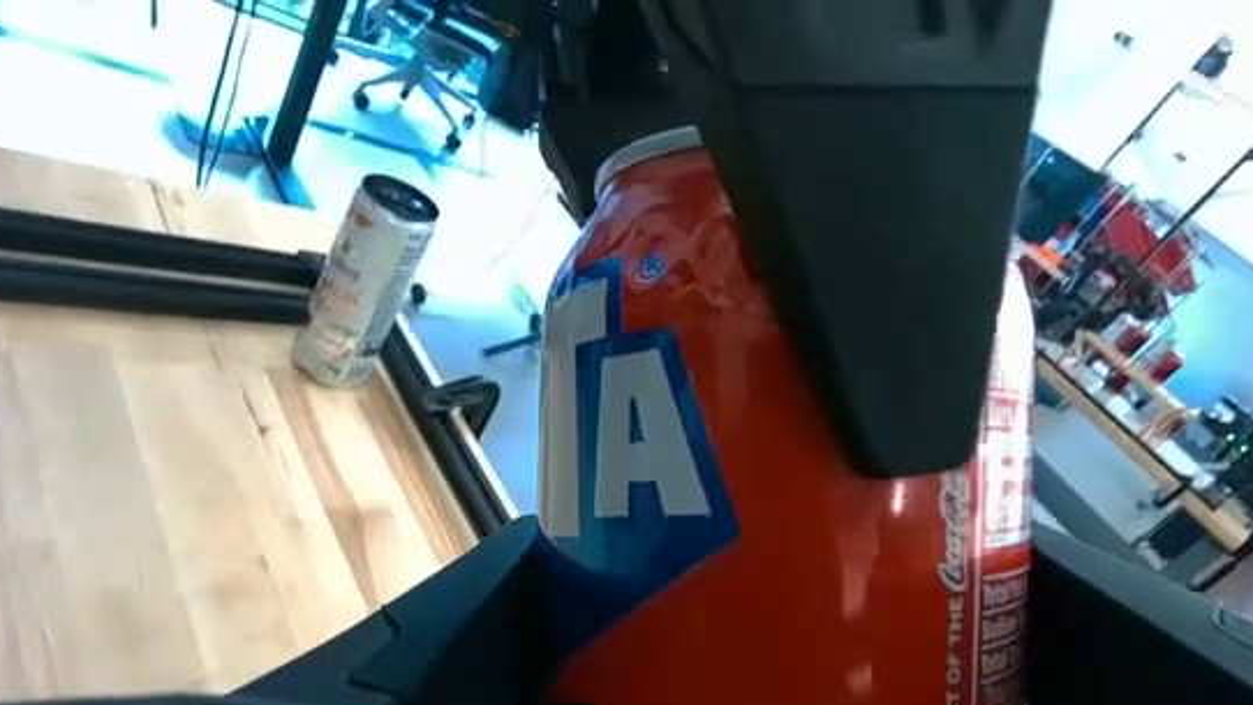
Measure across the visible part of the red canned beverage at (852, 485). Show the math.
True size: about 5.4 cm
Edges: (543, 478), (1028, 489)
Size in pixels = sqrt((1028 - 543)^2 + (489 - 478)^2) = 485 px
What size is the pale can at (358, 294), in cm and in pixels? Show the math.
True size: about 16.2 cm
Edges: (320, 382), (406, 185)
Size in pixels = sqrt((406 - 320)^2 + (382 - 185)^2) = 215 px
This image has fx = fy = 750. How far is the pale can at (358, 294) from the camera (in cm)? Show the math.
Distance = focal length * true size / size in pixels = 750 * 16.2 / 215 = 56.5 cm
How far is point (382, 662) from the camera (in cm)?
6.4
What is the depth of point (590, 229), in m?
0.09
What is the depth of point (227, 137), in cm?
227.6
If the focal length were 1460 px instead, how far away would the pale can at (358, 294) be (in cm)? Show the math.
Distance = focal length * true size / size in pixels = 1460 * 16.2 / 215 = 110.0 cm
